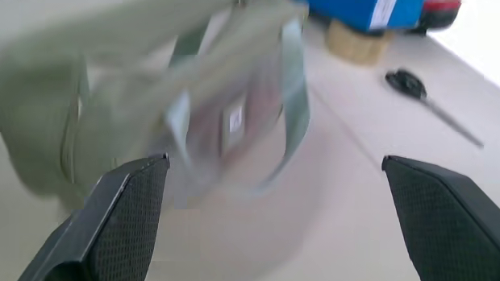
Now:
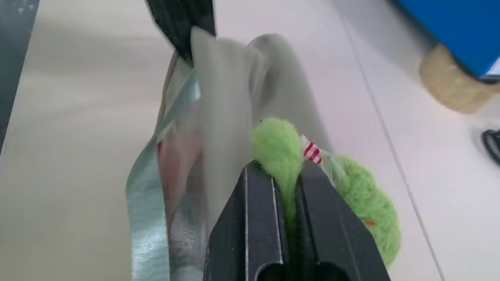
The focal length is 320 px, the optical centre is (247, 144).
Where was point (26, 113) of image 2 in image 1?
out of view
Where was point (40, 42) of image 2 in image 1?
out of view
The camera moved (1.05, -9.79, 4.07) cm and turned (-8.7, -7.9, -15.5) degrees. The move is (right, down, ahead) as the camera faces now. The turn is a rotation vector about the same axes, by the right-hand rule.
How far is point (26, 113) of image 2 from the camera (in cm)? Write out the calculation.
In image 1: out of view, so can't triangulate
Depth: about 29.3 cm
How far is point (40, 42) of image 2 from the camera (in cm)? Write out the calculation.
In image 1: out of view, so can't triangulate
Depth: about 33.7 cm
